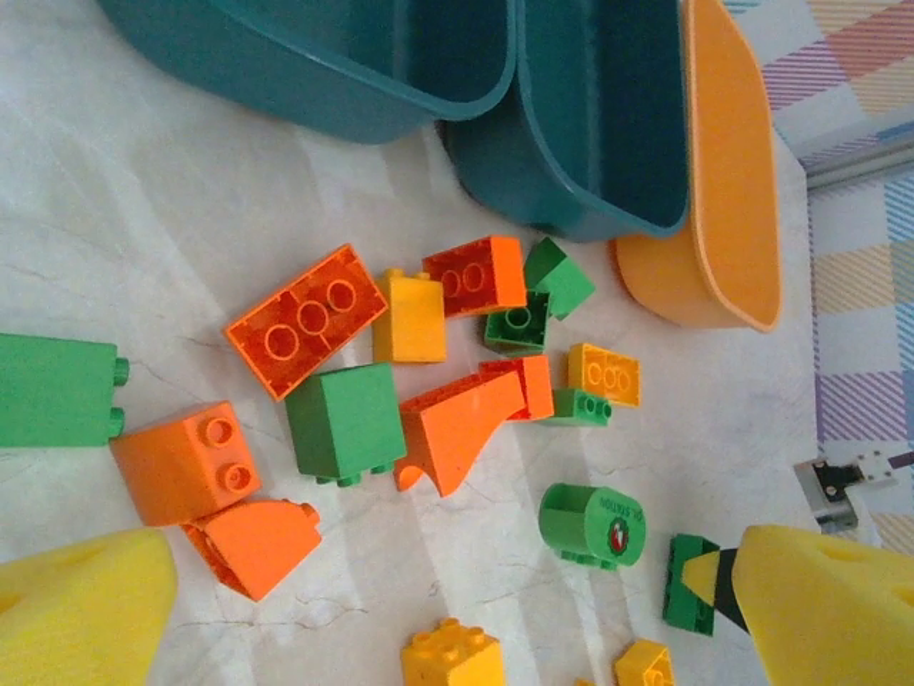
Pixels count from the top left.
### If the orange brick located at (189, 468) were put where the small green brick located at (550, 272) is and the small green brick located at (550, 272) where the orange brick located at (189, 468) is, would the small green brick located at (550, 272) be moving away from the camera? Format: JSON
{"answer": "no"}

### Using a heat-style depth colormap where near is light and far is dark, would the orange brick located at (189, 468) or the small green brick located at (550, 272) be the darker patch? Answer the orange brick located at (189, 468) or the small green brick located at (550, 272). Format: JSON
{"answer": "the small green brick"}

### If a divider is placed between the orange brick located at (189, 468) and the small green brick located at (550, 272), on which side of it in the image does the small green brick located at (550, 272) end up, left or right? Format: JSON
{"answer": "right"}

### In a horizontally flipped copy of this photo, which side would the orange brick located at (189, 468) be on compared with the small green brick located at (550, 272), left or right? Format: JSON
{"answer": "right"}

